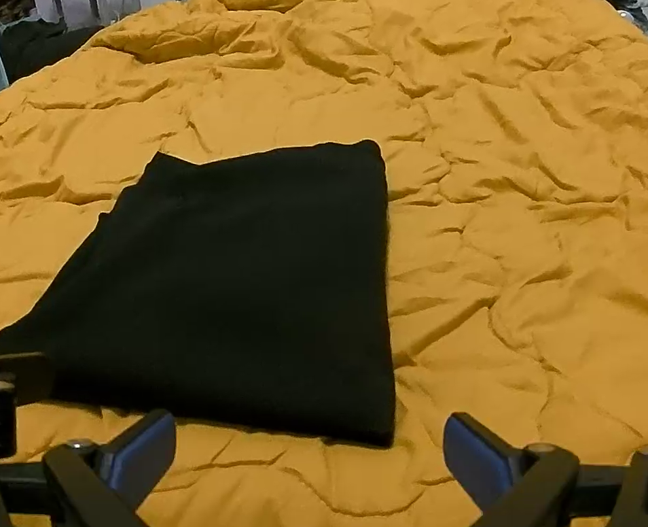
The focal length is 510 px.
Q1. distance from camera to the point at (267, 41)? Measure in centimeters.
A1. 91.7

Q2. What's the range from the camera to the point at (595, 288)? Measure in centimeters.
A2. 34.9

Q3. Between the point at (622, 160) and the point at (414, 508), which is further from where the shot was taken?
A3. point at (622, 160)

